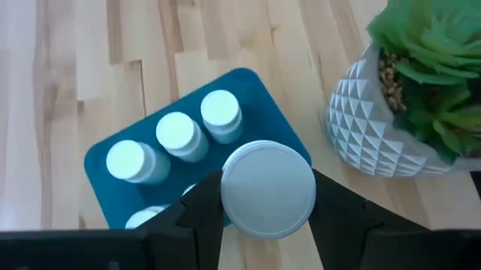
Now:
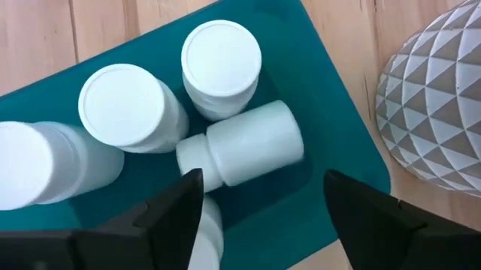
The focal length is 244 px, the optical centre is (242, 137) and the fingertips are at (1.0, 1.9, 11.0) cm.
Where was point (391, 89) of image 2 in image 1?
[331, 116]
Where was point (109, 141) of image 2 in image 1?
[168, 146]
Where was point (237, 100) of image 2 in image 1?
[229, 127]
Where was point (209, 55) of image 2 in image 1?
[213, 107]
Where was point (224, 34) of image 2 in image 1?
[220, 97]
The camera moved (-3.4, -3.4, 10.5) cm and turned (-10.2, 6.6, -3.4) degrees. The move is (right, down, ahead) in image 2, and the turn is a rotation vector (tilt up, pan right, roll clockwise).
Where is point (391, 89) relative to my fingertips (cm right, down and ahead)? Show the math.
Match in image 1: (331, 116)
Lens distortion: small
With the camera's turn undone = (331, 116) rotated by (10.2, -6.6, 3.4) degrees = (305, 77)
Shift in x = 305 - 391 = -86 px
Pixels from centre = 305 - 242 = 63 px
Depth = (focal length * move right - pixels from centre * move ahead) / shift = (244 * (-3.4) - 63 * 10.5) / (-86) = (-829.6 - 661.5) / (-86) = -1491.1 / (-86) = 17.3 cm
Right of the camera = (x - centre x) * depth / focal length = (391 - 242) * 17.3 / 244 = 10.6 cm
Down from the camera = (y - centre y) * depth / focal length = (89 - 137) * 17.3 / 244 = -3.4 cm
Offset = (right, down, depth) - fingertips = (10.6, -3.4, 17.3) - (1.0, 1.9, 11.0) = (9.6, -5.3, 6.3) cm
Between the fingers? no
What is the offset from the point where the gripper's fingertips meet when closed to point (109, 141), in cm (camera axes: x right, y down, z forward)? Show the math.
Match in image 1: (168, 146)
Lens distortion: small
With the camera's turn undone = (168, 146) rotated by (10.2, -6.6, 3.4) degrees = (136, 96)
Shift in y = 96 - 141 = -45 px
Pixels from centre = 96 - 137 = -41 px
Depth = (focal length * move down - pixels from centre * move ahead) / shift = (244 * (-3.4) - (-41) * 10.5) / (-45) = (-829.6 - (-430.5)) / (-45) = -399.1 / (-45) = 8.9 cm
Right of the camera = (x - centre x) * depth / focal length = (109 - 242) * 8.9 / 244 = -4.9 cm
Down from the camera = (y - centre y) * depth / focal length = (141 - 137) * 8.9 / 244 = 0.1 cm
Offset = (right, down, depth) - fingertips = (-4.9, 0.1, 8.9) - (1.0, 1.9, 11.0) = (-5.9, -1.8, -2.1) cm
Between the fingers? no
